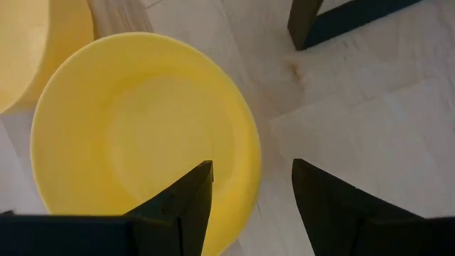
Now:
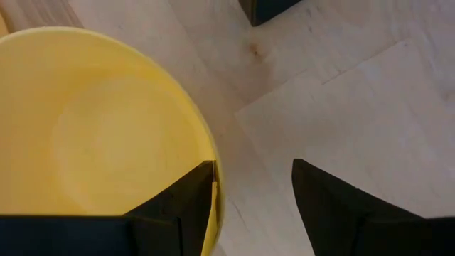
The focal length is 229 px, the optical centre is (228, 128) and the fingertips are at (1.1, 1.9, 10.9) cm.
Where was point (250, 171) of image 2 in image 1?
[275, 173]
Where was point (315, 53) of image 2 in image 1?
[345, 81]
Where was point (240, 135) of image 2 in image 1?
[271, 140]
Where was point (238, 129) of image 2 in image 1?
[270, 135]
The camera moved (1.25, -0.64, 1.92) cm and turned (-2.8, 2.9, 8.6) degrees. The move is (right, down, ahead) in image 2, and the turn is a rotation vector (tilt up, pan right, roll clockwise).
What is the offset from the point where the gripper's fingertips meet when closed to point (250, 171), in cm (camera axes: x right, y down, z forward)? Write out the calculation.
Match in image 1: (275, 173)
Lens distortion: small
Corrected for the turn = (275, 173) rotated by (2.8, -2.9, -8.6) degrees = (268, 155)
Shift in x = 268 - 250 = 18 px
Pixels from centre = 268 - 228 = 40 px
Depth = (focal length * move right - pixels from centre * move ahead) / shift = (229 * 1.25 - 40 * 1.92) / 18 = (286.25 - 76.8) / 18 = 209.45 / 18 = 11.6 cm
Right of the camera = (x - centre x) * depth / focal length = (250 - 228) * 11.6 / 229 = 1.1 cm
Down from the camera = (y - centre y) * depth / focal length = (171 - 128) * 11.6 / 229 = 2.2 cm
From the fingertips = (right, down, depth) - fingertips = (1.1, 2.2, 11.6) - (1.1, 1.9, 10.9) = (0.0, 0.3, 0.7) cm
If I closed now, would that point be between the fingertips? maybe
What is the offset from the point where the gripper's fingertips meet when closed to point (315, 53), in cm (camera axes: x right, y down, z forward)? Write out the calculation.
Match in image 1: (345, 81)
Lens distortion: small
Corrected for the turn = (345, 81) rotated by (2.8, -2.9, -8.6) degrees = (323, 54)
Shift in x = 323 - 315 = 8 px, too small to triangulate
Estimated depth ≈ 11.0 cm
Right of the camera = (x - centre x) * depth / focal length = (315 - 228) * 11.0 / 229 = 4.2 cm
Down from the camera = (y - centre y) * depth / focal length = (53 - 128) * 11.0 / 229 = -3.6 cm
From the fingertips = (right, down, depth) - fingertips = (4.2, -3.6, 11.0) - (1.1, 1.9, 10.9) = (3.1, -5.5, 0.1) cm
If I closed now, would that point be between the fingertips? no
